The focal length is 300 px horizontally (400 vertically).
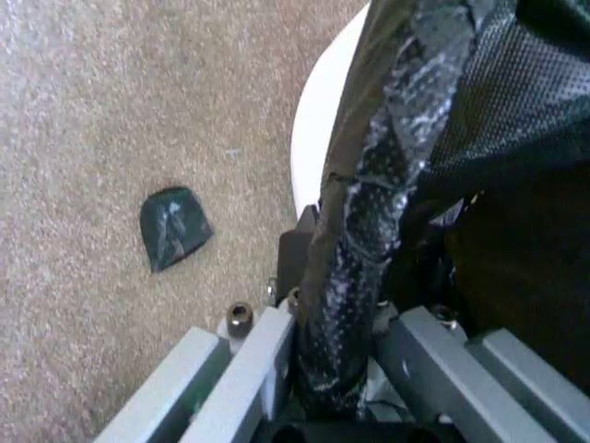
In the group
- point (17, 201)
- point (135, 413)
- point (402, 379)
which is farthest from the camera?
point (17, 201)

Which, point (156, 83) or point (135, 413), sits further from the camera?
point (156, 83)

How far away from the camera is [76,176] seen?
0.840 feet

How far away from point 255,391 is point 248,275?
0.28 metres

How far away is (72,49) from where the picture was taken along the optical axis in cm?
24.0

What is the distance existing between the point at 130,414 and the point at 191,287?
0.27 metres

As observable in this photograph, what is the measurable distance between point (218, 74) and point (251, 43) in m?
0.04

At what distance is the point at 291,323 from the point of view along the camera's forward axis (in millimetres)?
85

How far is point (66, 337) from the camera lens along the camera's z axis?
0.27 m

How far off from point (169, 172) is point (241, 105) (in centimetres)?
8.7

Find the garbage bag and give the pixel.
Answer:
(369, 212)

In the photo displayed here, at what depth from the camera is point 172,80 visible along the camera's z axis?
0.905 ft

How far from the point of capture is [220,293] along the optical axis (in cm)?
33.1

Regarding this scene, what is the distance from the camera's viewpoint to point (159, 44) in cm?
26.6

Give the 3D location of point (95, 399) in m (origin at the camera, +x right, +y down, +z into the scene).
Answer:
(-0.196, 0.131, 0.294)

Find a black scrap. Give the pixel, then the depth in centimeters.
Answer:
(173, 226), 29.2 centimeters

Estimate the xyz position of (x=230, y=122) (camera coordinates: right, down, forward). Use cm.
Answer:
(-6.4, -7.7, 30.5)

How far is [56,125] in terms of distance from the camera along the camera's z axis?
0.801ft

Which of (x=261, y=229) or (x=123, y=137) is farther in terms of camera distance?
(x=261, y=229)
